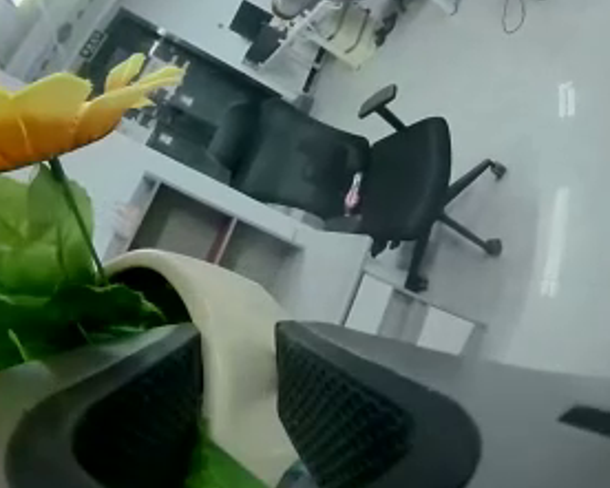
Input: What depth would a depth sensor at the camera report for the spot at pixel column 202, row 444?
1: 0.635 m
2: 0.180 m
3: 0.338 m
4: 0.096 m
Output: 4: 0.096 m
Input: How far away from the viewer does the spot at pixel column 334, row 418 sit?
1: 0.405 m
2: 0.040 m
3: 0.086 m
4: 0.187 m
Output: 3: 0.086 m
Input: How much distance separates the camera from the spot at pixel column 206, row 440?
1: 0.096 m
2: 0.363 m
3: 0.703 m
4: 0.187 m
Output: 1: 0.096 m
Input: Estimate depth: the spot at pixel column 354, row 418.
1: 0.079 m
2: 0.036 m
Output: 1: 0.079 m
